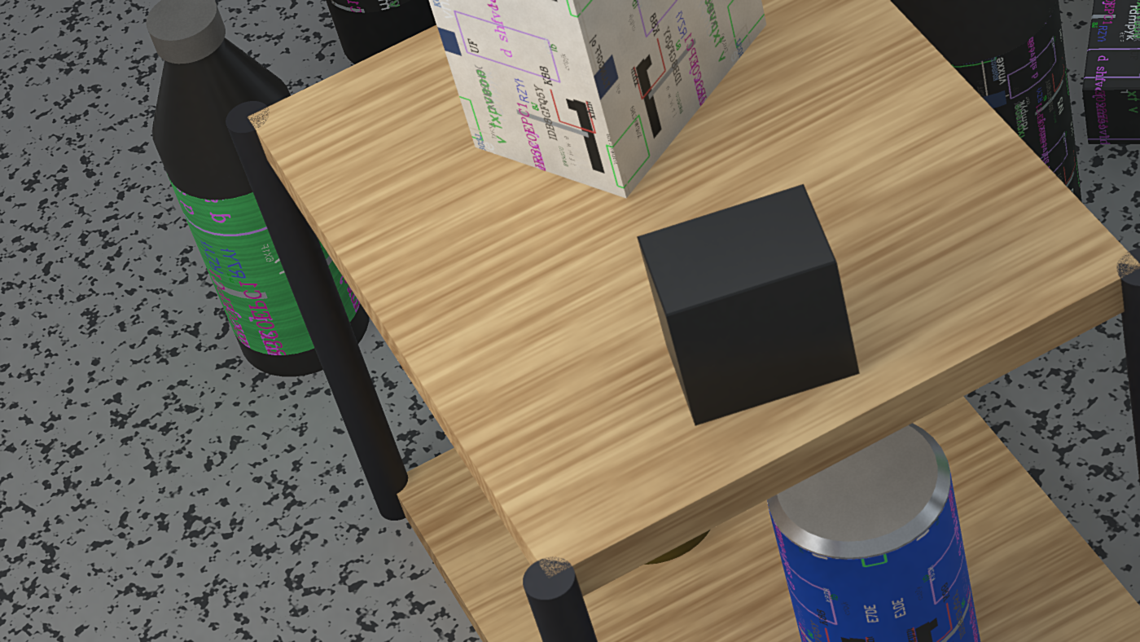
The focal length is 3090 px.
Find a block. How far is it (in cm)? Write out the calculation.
Pixel: (750, 304)
Edges: (721, 209), (781, 397)
Size in pixels = √((781 - 721)² + (397 - 209)²) = 197 px
True size ≈ 6.5 cm
Distance from the camera = focal length × true size / size in pixels = 3090 × 6.5 / 197 = 102.0 cm
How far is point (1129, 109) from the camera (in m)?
1.355
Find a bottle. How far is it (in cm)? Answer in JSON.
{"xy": [224, 187], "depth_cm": 129.3}
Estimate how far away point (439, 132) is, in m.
1.123
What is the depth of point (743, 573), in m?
1.235
